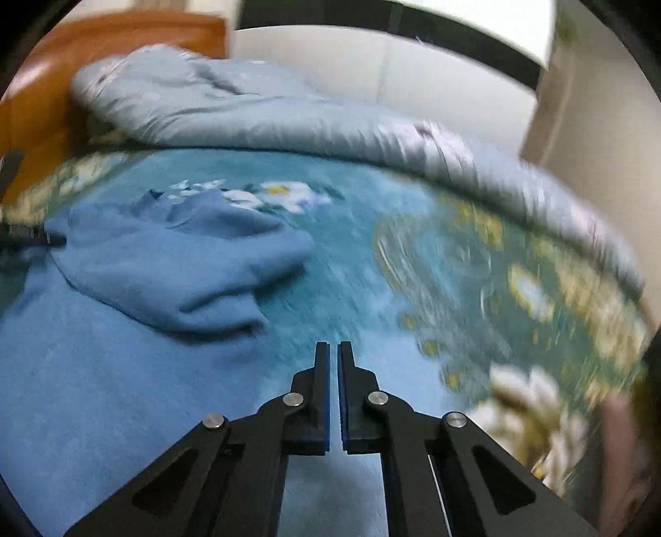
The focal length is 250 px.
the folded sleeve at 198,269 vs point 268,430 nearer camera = Point 268,430
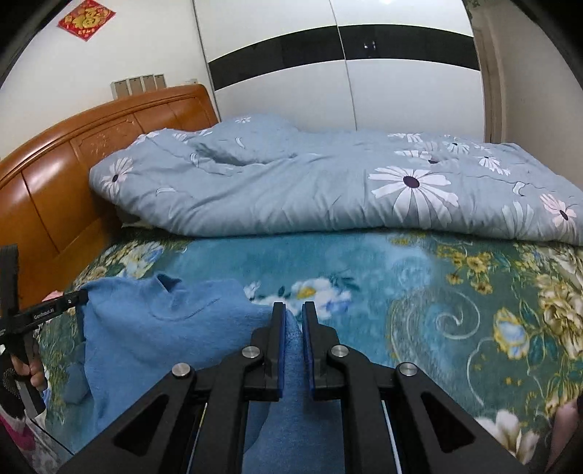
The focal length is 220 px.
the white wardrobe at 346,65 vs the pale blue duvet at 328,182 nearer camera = The pale blue duvet
